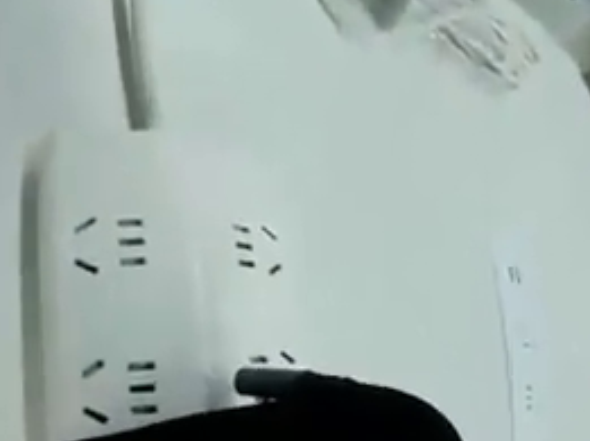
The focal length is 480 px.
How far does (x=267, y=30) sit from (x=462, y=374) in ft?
0.743

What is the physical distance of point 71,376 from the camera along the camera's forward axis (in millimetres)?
133

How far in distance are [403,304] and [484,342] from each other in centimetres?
7.9

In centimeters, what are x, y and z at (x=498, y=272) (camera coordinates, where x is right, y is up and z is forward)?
(14.6, -3.0, 31.5)

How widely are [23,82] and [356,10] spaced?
0.819 ft

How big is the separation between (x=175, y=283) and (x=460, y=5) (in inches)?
14.10

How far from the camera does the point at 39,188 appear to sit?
159mm

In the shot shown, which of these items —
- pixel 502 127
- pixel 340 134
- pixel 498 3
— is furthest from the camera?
pixel 498 3

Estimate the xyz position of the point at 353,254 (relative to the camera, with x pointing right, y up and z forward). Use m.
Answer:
(0.030, -0.016, 0.237)

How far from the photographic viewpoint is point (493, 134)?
39.2 cm

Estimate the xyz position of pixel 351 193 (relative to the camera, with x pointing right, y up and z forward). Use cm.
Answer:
(3.0, 1.5, 25.3)

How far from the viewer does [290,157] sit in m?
0.239

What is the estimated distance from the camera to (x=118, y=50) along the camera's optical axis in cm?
21.0

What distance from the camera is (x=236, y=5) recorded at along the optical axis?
0.268 metres

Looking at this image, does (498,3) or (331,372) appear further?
(498,3)

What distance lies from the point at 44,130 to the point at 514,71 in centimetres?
44.2

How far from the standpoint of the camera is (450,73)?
0.388 metres

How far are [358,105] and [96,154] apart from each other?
172 millimetres

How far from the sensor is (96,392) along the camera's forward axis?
0.445 feet

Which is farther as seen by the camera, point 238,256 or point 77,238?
point 238,256

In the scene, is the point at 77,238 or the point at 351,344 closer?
the point at 77,238

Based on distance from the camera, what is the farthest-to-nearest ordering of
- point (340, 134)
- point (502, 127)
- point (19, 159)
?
point (502, 127), point (340, 134), point (19, 159)

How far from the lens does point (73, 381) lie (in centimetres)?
13.3
